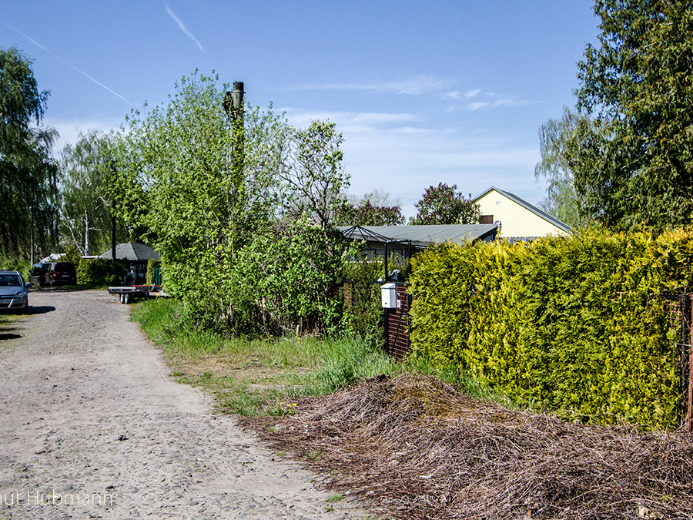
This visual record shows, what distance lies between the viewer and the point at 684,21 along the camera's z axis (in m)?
21.1

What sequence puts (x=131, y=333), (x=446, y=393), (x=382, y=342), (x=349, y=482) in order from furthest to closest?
(x=131, y=333) → (x=382, y=342) → (x=446, y=393) → (x=349, y=482)

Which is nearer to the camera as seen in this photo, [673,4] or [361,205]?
[673,4]

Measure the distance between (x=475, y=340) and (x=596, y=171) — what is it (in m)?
18.2

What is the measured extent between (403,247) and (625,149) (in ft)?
30.8

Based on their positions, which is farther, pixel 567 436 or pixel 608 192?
pixel 608 192

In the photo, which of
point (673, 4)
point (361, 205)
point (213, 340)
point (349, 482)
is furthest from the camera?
point (361, 205)

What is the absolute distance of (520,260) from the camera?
709 centimetres

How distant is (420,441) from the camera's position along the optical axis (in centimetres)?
593

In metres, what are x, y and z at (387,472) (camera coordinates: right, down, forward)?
(0.36, 1.85, 5.48)

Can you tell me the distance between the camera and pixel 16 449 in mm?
6300

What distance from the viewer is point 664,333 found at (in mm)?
5450

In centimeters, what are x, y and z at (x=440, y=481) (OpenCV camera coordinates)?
(76, 178, 508)

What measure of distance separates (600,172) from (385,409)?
19568 millimetres

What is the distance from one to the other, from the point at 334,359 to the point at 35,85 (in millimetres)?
37624

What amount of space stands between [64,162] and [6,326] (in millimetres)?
48159

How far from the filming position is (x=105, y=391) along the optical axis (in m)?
9.33

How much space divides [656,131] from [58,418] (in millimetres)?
20120

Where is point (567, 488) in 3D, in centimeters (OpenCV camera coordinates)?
(155, 160, 441)

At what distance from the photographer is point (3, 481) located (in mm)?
5373

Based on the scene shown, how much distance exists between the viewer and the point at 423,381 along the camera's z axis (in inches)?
298

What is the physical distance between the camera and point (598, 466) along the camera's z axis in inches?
183

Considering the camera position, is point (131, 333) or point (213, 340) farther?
point (131, 333)
